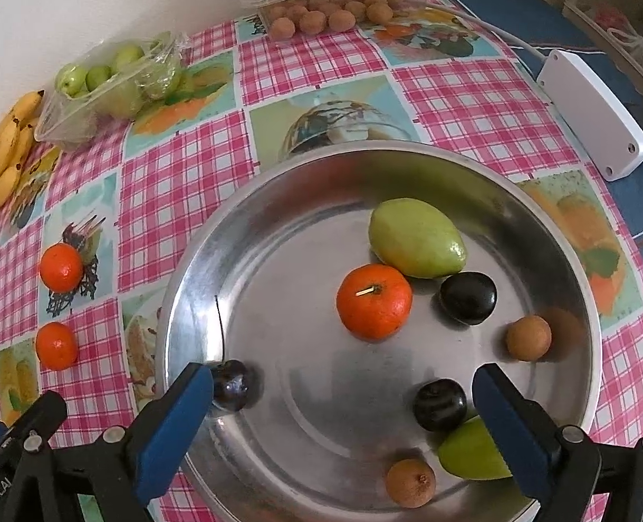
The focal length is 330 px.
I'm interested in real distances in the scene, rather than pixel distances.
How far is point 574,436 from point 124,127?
381 mm

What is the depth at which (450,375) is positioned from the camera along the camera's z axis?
0.15 m

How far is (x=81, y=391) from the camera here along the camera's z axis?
0.18m

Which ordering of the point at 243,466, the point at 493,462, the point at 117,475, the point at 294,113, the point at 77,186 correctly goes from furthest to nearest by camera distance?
the point at 77,186 → the point at 294,113 → the point at 243,466 → the point at 493,462 → the point at 117,475

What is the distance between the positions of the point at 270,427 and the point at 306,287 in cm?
8.2

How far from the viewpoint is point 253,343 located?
176 mm

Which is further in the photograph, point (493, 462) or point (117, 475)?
point (493, 462)

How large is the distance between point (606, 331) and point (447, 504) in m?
0.14

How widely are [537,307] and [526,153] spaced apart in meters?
0.12

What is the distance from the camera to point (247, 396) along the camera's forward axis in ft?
0.51

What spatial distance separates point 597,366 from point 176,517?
0.26 metres

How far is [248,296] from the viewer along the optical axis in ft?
0.60

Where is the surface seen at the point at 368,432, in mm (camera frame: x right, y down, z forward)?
(24, 90, 152)

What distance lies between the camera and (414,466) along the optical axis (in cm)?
12.7

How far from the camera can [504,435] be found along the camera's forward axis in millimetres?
74

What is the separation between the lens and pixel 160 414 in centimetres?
7.4

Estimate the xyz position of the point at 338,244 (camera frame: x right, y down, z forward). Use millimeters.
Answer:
(10, -9, 187)

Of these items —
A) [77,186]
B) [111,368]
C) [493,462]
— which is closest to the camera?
[493,462]

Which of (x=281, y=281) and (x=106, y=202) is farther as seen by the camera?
(x=106, y=202)

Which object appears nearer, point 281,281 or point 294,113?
point 281,281

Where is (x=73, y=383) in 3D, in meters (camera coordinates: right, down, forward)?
(-0.198, 0.092, 0.186)

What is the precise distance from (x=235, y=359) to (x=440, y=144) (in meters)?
0.19

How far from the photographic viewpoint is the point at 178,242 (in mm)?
207
